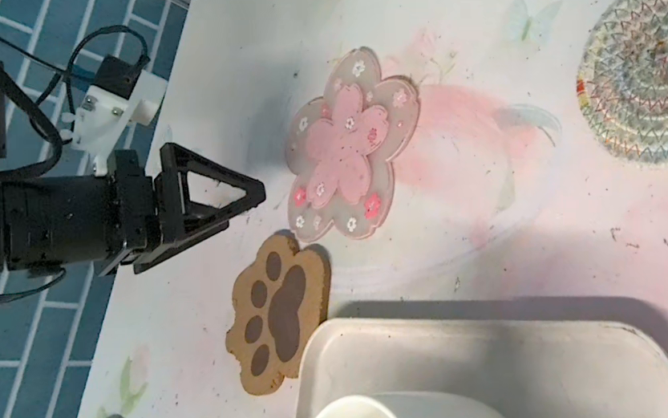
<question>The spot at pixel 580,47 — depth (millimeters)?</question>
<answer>306 mm.</answer>
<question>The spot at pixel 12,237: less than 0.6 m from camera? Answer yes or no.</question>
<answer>Yes.</answer>
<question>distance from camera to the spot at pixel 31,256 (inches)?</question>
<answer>15.3 in.</answer>
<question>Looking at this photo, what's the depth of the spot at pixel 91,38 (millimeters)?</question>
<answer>739 mm.</answer>
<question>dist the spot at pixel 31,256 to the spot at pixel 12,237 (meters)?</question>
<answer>0.016 m.</answer>
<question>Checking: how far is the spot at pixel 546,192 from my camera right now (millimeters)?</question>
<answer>306 mm.</answer>
